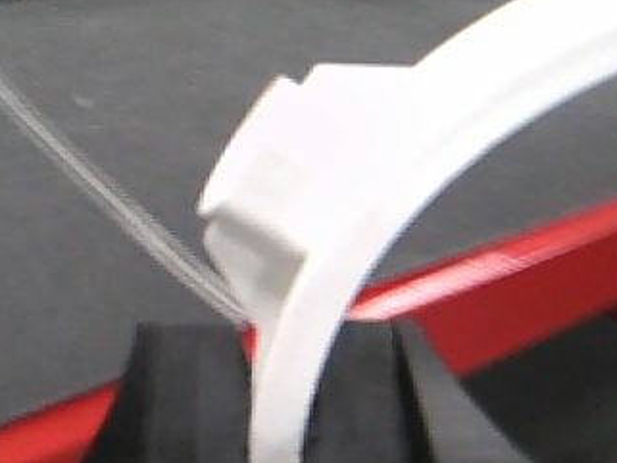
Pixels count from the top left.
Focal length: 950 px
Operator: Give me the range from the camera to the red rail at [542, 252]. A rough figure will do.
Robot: 825mm.
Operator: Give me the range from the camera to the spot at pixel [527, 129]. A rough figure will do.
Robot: 1026mm.
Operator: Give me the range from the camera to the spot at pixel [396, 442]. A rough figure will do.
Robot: 100mm.
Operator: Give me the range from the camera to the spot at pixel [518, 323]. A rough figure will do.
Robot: 832mm.
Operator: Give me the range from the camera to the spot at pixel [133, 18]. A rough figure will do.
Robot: 1285mm.
